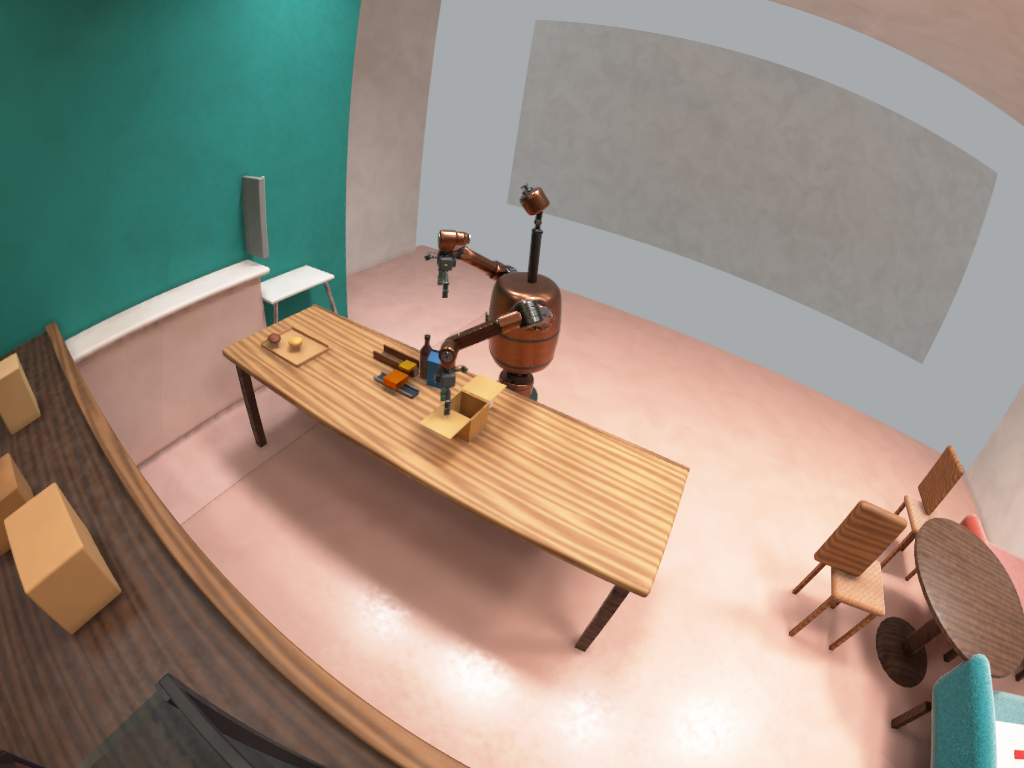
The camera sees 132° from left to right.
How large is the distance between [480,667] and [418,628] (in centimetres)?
36.5

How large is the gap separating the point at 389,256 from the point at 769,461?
204.15 inches

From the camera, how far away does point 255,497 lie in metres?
2.393

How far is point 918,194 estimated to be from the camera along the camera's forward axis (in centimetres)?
528.6

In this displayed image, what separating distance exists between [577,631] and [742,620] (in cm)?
103.5

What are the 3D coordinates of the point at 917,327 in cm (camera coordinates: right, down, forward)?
(820.6, -114.3, 631.3)

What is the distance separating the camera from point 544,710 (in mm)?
1673

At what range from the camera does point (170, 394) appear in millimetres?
2428

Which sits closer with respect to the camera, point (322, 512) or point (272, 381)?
point (272, 381)

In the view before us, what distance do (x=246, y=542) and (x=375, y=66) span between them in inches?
191.60

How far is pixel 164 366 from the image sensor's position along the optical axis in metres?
2.320

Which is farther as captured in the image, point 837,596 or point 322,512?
point 322,512

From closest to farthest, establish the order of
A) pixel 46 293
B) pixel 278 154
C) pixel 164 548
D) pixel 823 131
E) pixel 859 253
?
pixel 164 548, pixel 46 293, pixel 278 154, pixel 823 131, pixel 859 253

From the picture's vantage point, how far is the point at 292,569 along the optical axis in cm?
206.6

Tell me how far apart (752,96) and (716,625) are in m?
8.506

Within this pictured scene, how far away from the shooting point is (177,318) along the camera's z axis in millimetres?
2303

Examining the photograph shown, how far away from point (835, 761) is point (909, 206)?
8877 mm

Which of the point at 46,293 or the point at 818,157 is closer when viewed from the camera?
the point at 46,293

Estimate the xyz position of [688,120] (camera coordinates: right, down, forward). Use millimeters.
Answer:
(3377, -5041, 7025)

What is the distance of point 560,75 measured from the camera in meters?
7.689

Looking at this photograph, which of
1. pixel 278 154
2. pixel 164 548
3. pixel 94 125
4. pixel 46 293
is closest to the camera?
pixel 164 548

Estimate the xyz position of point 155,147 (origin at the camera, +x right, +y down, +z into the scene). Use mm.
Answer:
(-2190, -1453, 1836)

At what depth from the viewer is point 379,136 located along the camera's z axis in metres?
4.602
